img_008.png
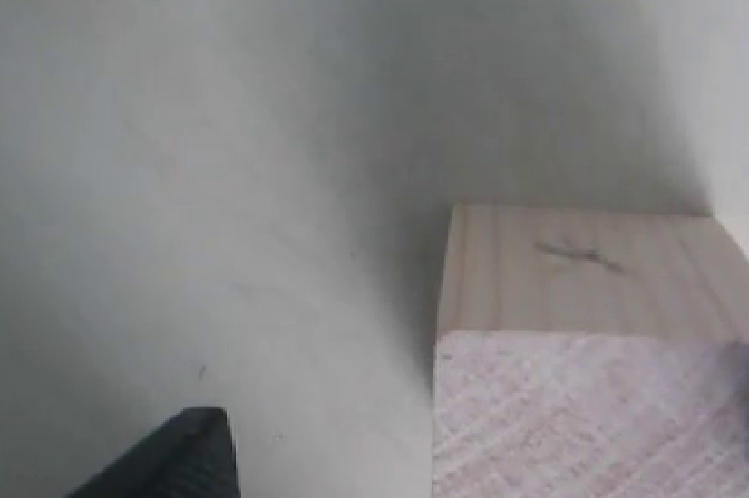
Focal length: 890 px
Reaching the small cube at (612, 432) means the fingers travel 14 mm to the right, 4 mm up and 2 mm forward.
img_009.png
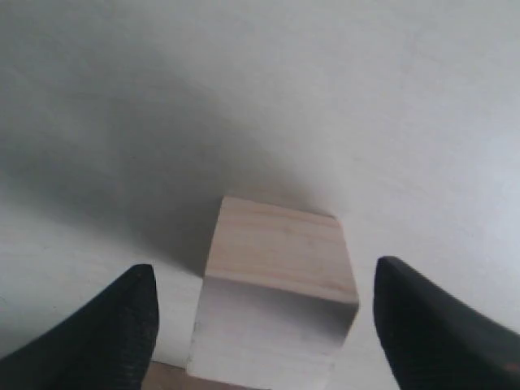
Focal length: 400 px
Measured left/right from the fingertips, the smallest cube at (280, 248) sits 5 mm to the right.
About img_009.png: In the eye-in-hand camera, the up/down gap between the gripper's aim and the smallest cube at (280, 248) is 14 mm up.
